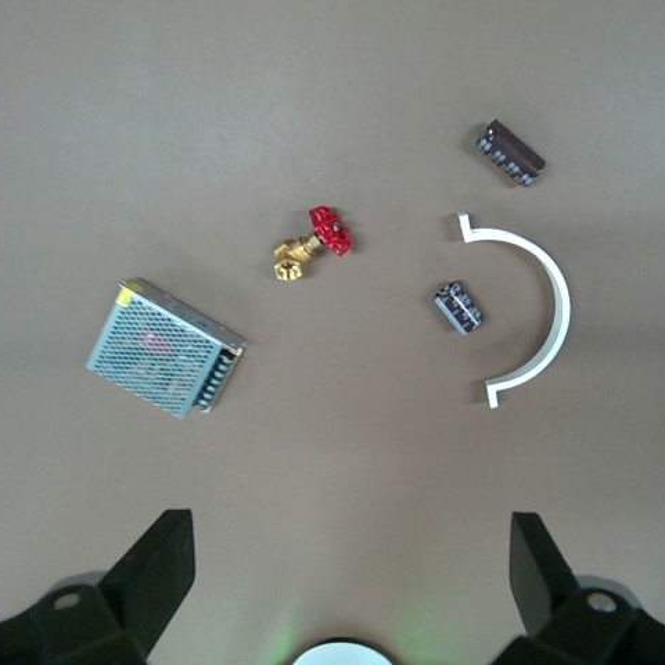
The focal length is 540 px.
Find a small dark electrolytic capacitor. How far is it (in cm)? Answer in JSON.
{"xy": [499, 144], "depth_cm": 47.5}
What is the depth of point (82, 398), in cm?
59.2
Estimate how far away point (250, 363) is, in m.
0.574
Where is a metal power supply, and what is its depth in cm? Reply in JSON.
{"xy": [161, 349], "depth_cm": 53.9}
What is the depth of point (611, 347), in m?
0.555
